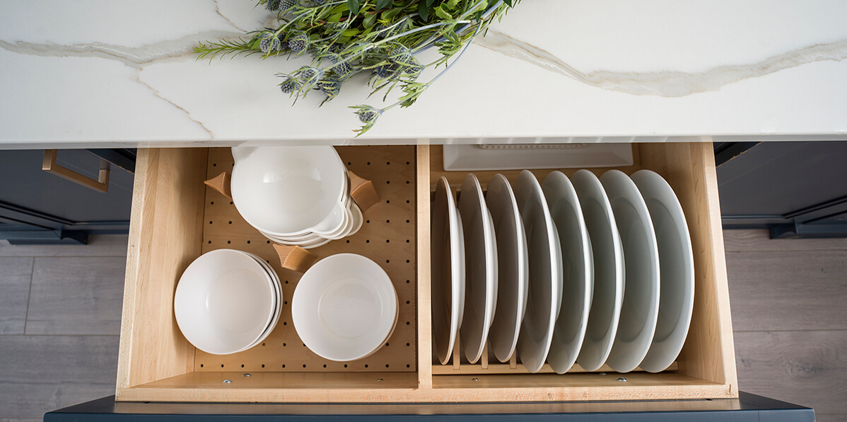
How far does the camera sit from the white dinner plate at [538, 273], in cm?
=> It's about 74.3 cm away.
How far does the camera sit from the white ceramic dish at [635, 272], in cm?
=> It's about 69.2 cm away.
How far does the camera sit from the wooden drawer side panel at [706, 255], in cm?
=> It's about 64.9 cm away.
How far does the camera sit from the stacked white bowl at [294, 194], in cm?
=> It's about 75.1 cm away.
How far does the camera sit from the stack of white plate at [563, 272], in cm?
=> It's about 74.0 cm away.
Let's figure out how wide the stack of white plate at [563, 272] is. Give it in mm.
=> 347 mm or so.
